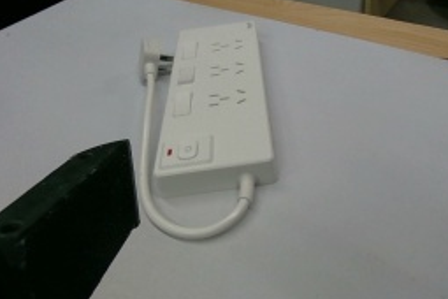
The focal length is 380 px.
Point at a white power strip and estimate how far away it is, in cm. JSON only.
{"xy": [215, 148], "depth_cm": 28.0}
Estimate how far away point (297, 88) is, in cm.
36.4
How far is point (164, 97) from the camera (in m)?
0.374
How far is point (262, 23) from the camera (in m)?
0.469
